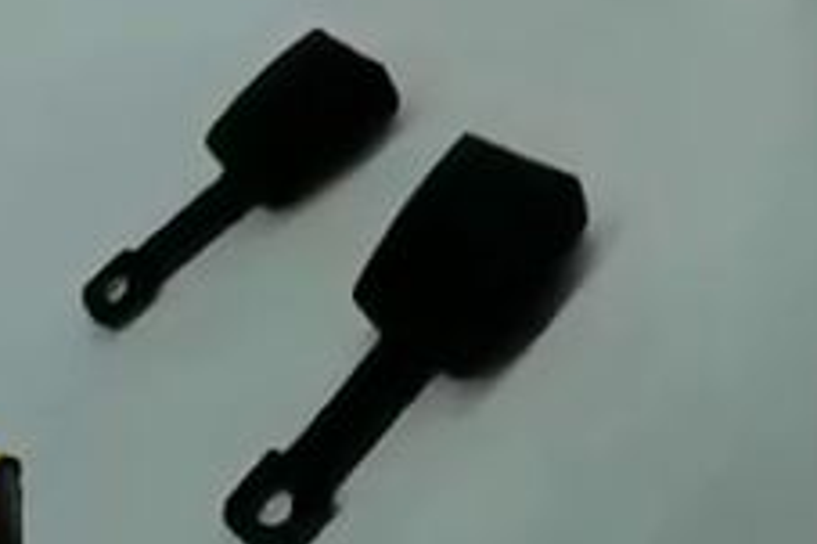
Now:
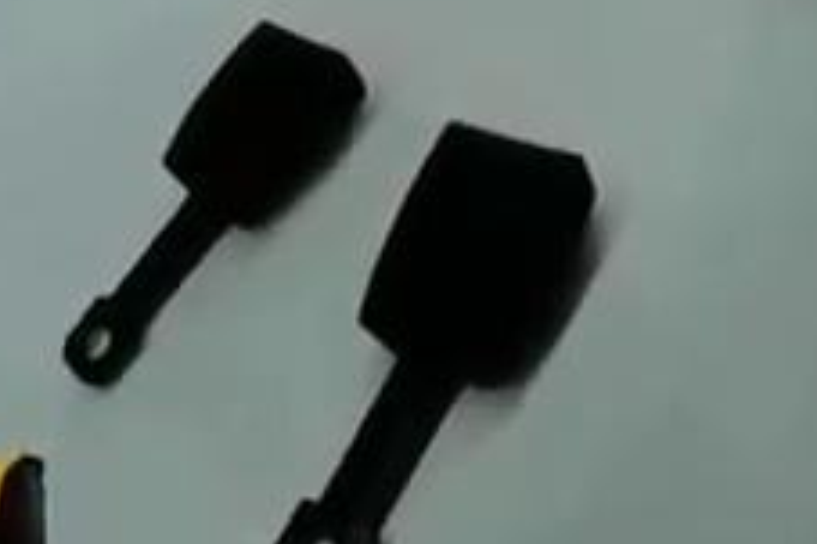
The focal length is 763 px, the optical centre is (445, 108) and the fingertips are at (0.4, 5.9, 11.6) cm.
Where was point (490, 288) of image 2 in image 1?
[477, 284]
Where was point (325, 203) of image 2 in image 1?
[347, 194]
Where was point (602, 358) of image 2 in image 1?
[578, 362]
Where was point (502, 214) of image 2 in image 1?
[498, 220]
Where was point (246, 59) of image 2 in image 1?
[294, 60]
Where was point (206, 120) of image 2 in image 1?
[249, 109]
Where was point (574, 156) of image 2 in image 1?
[570, 176]
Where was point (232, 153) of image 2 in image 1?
[268, 140]
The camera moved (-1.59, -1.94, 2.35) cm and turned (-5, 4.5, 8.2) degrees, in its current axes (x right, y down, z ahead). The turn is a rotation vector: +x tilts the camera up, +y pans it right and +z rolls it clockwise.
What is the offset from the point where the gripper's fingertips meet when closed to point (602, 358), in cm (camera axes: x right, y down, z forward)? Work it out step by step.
Same point in image 1: (578, 362)
Lens distortion: small
Without the rotation = (578, 362) rotated by (5, -4.5, -8.2) degrees = (544, 271)
Parallax in y = 271 - 358 = -87 px
Pixels from centre = 271 - 108 = 163 px
Depth = (focal length × move down - pixels from centre × move ahead) / parallax = (763 × (-1.94) - 163 × 2.35) / (-87) = (-1480.22 - 383.05) / (-87) = -1863.27 / (-87) = 21.4 cm
Right of the camera ≈ 4.6 cm
Down from the camera ≈ 7.4 cm
From the fingertips = (right, down, depth) - fingertips = (4.6, 7.4, 21.4) - (0.4, 5.9, 11.6) = (4.2, 1.5, 9.8) cm
Is that point where the fingertips would close? no
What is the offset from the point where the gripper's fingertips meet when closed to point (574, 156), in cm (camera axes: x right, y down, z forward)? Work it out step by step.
Same point in image 1: (570, 176)
Lens distortion: small
Without the rotation = (570, 176) rotated by (5, -4.5, -8.2) degrees = (513, 95)
Parallax in x = 513 - 574 = -61 px
Pixels from centre = 513 - 445 = 68 px
Depth = (focal length × move right - pixels from centre × move ahead) / parallax = (763 × (-1.59) - 68 × 2.35) / (-61) = (-1213.17 - 159.8) / (-61) = -1372.97 / (-61) = 22.5 cm
Right of the camera = (x - centre x) × depth / focal length = (574 - 445) × 22.5 / 763 = 3.8 cm
Down from the camera = (y - centre y) × depth / focal length = (156 - 108) × 22.5 / 763 = 1.4 cm
From the fingertips = (right, down, depth) - fingertips = (3.8, 1.4, 22.5) - (0.4, 5.9, 11.6) = (3.4, -4.5, 10.9) cm
Is that point where the fingertips would close? no
